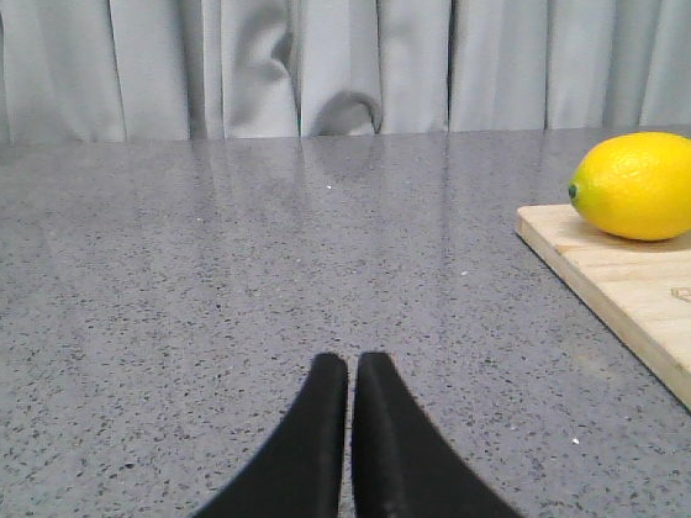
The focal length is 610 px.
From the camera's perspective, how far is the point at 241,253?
15.91 inches

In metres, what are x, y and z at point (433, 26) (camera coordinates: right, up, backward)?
(0.100, 0.265, -0.680)

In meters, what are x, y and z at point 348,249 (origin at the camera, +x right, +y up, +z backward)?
(0.002, 0.006, -0.405)

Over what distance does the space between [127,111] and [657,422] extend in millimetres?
610

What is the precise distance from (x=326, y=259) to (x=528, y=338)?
141mm

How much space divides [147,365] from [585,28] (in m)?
0.634

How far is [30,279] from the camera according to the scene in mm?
375

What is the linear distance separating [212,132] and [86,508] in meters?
0.545

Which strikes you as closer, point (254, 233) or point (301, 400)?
point (301, 400)

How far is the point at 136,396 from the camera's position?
26.9cm

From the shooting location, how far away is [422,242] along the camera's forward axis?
0.417 metres

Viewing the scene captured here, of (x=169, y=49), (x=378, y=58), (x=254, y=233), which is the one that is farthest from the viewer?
(x=378, y=58)

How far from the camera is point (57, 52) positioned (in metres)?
0.641

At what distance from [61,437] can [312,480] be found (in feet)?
0.684

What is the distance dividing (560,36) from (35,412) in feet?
2.204

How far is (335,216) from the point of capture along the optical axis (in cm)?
46.3

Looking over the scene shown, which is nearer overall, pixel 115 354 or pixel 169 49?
pixel 115 354

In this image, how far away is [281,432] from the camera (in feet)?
0.279

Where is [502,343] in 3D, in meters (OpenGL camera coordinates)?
(0.077, -0.041, -0.300)

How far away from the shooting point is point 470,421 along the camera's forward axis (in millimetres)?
250

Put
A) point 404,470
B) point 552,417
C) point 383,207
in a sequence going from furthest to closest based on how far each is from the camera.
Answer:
point 383,207 → point 552,417 → point 404,470

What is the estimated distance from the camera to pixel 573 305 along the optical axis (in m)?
0.334
